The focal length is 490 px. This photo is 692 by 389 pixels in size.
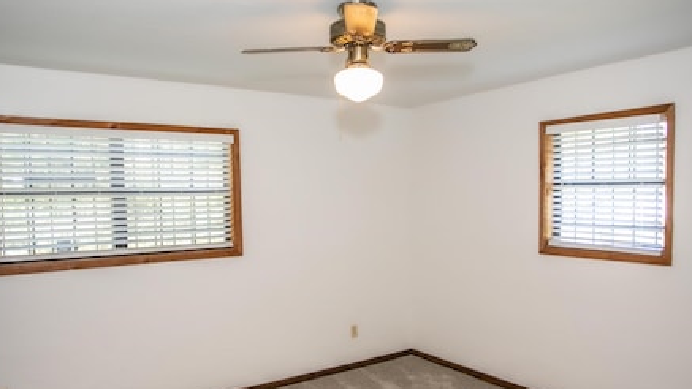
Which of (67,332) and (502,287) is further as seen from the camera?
(502,287)

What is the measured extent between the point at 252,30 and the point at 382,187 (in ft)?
8.08

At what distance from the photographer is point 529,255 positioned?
3874 millimetres

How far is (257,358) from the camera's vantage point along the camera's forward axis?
12.9 ft

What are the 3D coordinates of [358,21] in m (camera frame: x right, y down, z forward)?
(0.05, -0.72, 2.11)

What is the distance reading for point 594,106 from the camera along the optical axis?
347 centimetres

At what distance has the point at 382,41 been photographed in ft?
7.07

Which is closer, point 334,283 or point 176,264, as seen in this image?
point 176,264

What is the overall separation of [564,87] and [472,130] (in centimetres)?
85

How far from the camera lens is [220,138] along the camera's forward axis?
3825 mm

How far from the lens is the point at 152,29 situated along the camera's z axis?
8.20ft

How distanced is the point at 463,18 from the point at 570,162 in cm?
175

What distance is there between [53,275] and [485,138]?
11.2 feet

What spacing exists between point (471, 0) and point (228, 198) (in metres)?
2.39

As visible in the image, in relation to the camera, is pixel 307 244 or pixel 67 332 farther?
pixel 307 244

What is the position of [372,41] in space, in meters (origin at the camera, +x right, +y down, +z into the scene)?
(0.11, -0.64, 2.15)

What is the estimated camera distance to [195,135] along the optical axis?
3710mm

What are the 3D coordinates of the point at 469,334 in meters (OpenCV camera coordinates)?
(1.09, 1.25, 4.34)

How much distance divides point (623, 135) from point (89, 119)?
3.55 meters

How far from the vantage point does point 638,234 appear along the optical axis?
10.6 ft

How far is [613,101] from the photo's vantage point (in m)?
3.36
